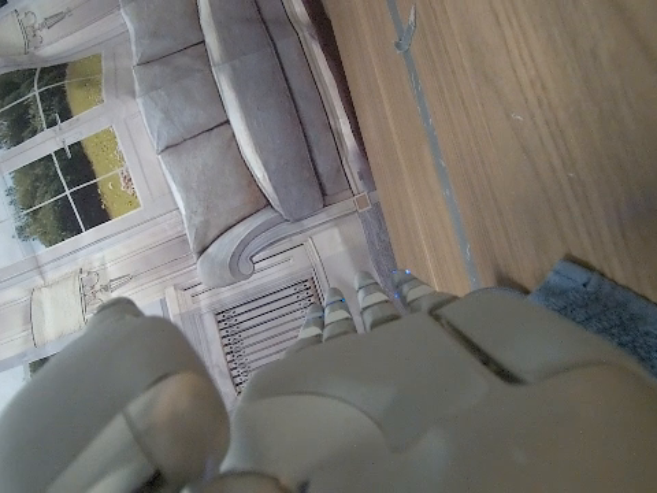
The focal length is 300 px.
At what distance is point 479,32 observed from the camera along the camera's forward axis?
0.19 metres

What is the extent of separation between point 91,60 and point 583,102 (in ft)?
2.61

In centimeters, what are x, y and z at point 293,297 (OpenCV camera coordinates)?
(-6.5, 8.5, 53.6)

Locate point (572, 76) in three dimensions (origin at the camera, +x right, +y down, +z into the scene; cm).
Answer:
(9.8, -6.3, 14.0)

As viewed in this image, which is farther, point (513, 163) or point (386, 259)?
point (386, 259)

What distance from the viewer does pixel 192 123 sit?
0.54 metres

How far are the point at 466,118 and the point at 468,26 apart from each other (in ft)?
0.16

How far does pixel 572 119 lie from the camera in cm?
14.5

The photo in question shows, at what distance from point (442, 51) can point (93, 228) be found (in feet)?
2.05

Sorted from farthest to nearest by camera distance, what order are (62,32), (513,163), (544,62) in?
(62,32) > (513,163) > (544,62)

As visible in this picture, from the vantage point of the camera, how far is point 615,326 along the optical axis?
13.3 cm

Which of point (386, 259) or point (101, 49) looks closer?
point (386, 259)

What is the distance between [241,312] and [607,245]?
482mm

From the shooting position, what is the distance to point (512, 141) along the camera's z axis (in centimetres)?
18.5

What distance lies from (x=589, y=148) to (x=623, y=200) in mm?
23

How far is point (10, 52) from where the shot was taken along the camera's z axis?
1.916 ft

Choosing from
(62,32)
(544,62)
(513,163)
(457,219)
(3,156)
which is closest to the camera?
(544,62)

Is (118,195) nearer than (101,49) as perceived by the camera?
Yes

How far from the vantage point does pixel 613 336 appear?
13.1 centimetres

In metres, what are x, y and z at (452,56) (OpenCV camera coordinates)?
(0.081, -0.117, 0.222)

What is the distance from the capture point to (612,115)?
128 mm

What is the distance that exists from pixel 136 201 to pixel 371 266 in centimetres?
45.5

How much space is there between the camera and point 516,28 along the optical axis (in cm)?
16.2
